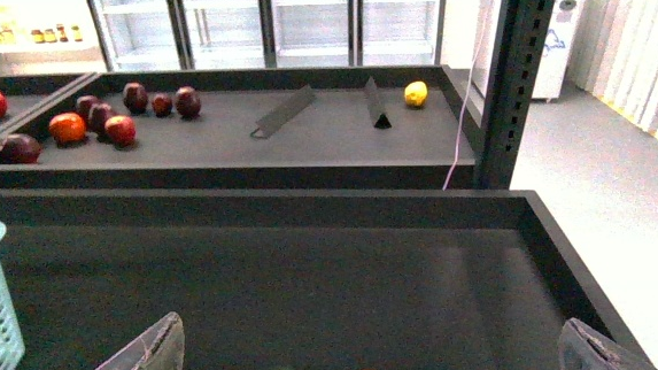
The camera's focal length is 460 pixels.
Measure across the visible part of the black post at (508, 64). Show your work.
Real size ≈ 6.9 cm
Edge pixels: (493, 61), (536, 72)
Size in the image = sqrt((536 - 493)^2 + (72 - 61)^2) = 44 px
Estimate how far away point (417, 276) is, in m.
0.735
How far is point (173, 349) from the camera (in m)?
0.093
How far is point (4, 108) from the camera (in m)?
1.397
